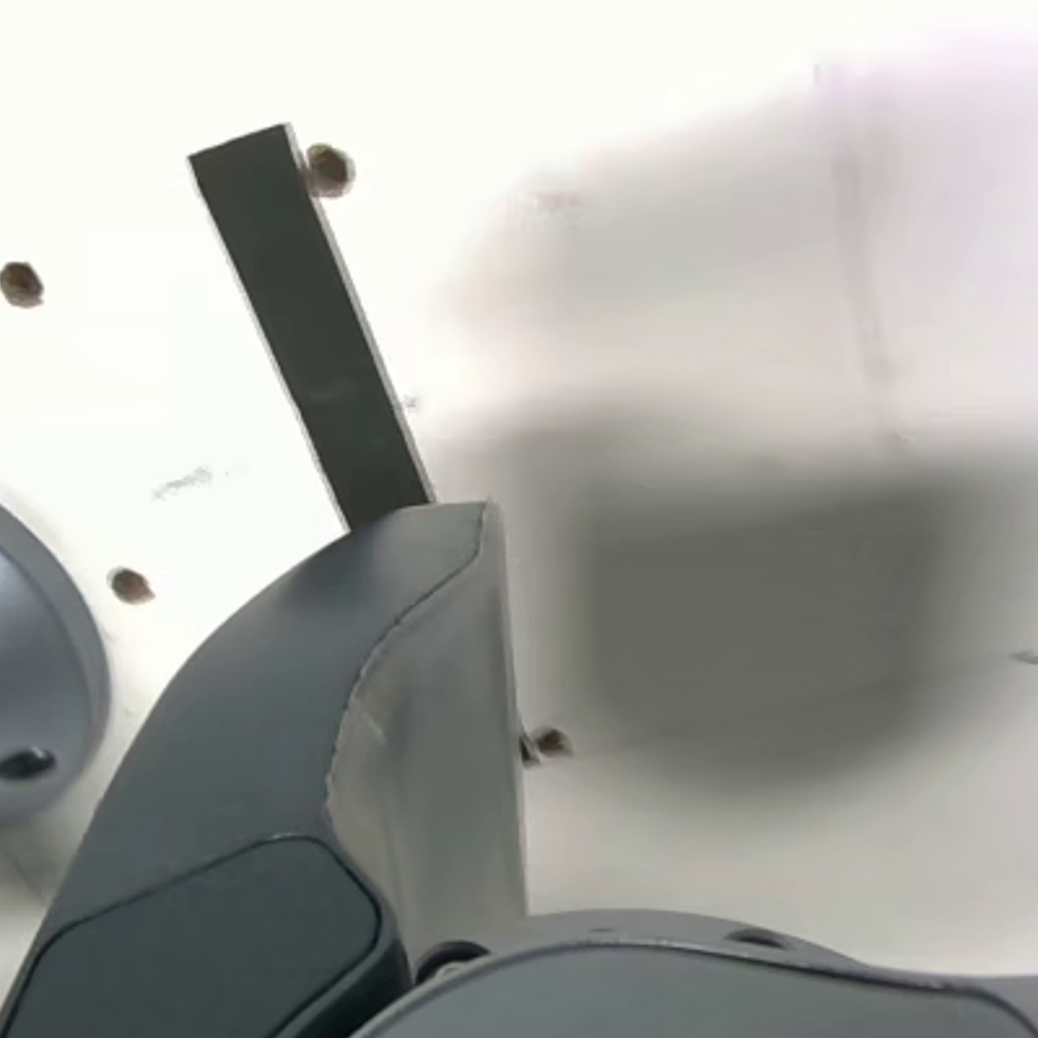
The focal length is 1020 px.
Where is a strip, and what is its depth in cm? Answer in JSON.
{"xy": [307, 320], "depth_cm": 19.5}
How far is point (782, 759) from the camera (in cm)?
24.5
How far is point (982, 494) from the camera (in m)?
0.208
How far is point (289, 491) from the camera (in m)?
0.213
